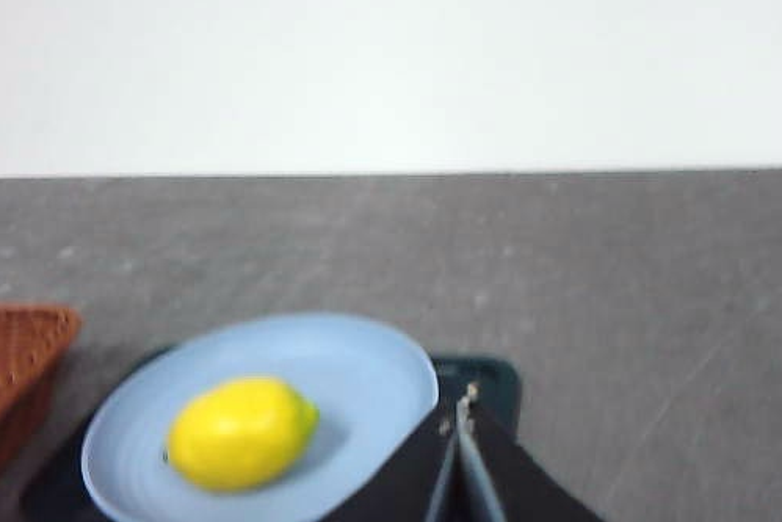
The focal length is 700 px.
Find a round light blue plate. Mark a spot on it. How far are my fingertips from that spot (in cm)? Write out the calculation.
Where the fingertips would meet: pixel (463, 451), depth ≈ 12.3 cm
Round light blue plate: pixel (367, 373), depth ≈ 45.8 cm
Forward = object depth - fingertip depth = 45.8 - 12.3 = 33.5 cm
Right of the fingertips ≈ -5.9 cm
Down from the fingertips ≈ 3.0 cm
Total distance = √(forward² + right² + down²) = √(33.5² + (-5.9)² + 3.0²) = 34.1 cm
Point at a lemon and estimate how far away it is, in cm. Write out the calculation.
Position in the image: (245, 431)
Edges: (218, 386), (265, 481)
Size in the image = √((265 - 218)² + (481 - 386)²) = 106 px
True size ≈ 5.6 cm
Distance = focal length · true size / size in the image = 700 · 5.6 / 106 = 37.0 cm
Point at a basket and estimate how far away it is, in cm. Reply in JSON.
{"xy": [3, 350], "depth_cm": 46.2}
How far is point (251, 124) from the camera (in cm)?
79.6
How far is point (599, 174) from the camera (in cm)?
76.2
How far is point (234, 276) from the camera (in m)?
0.613
